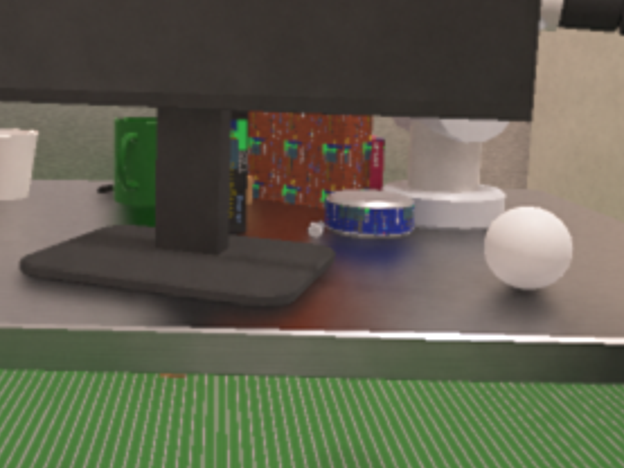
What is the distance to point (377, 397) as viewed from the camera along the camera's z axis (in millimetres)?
2283

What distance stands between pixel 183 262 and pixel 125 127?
1.074 ft

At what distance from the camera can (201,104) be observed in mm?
603

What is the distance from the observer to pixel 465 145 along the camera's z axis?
0.837 meters

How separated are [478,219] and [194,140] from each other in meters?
0.335

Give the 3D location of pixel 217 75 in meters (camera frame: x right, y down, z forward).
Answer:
(-0.072, -0.121, 0.595)

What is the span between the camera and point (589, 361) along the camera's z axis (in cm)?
51.9

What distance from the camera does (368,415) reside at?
2163 mm

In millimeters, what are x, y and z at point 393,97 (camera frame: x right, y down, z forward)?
(56, -96, 567)

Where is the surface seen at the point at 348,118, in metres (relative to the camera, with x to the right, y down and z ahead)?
(0.039, -0.129, 0.890)

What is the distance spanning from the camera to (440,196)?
822 mm

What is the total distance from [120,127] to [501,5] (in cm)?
48.6

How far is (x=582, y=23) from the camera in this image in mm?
999

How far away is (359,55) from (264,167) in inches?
15.86

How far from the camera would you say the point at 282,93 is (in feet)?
1.922

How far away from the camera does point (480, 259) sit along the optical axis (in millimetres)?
709
